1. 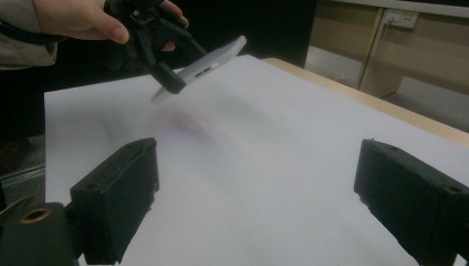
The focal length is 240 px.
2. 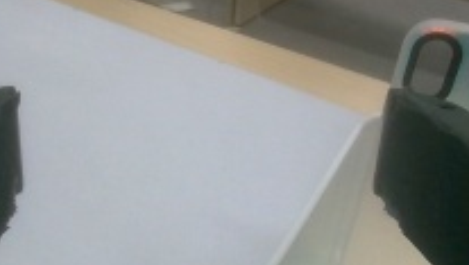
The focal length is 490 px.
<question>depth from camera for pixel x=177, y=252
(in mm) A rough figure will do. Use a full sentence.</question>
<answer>The range from the camera to pixel x=177, y=252 is 297 mm.</answer>
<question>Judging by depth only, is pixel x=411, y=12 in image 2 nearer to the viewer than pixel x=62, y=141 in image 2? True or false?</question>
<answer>False</answer>
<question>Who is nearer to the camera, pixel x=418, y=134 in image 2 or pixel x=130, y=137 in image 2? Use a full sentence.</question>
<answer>From the camera's viewpoint, the closer of pixel x=418, y=134 in image 2 and pixel x=130, y=137 in image 2 is pixel x=418, y=134 in image 2.</answer>
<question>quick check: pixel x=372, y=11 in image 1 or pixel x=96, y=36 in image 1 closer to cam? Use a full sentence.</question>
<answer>Of pixel x=372, y=11 in image 1 and pixel x=96, y=36 in image 1, the camera is closer to pixel x=96, y=36 in image 1.</answer>
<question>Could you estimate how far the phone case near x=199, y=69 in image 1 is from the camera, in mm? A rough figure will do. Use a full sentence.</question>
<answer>Along the camera's viewing axis, the phone case near x=199, y=69 in image 1 is 284 mm out.</answer>
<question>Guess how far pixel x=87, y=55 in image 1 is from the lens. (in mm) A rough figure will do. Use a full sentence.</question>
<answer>Pixel x=87, y=55 in image 1 is at a depth of 896 mm.</answer>
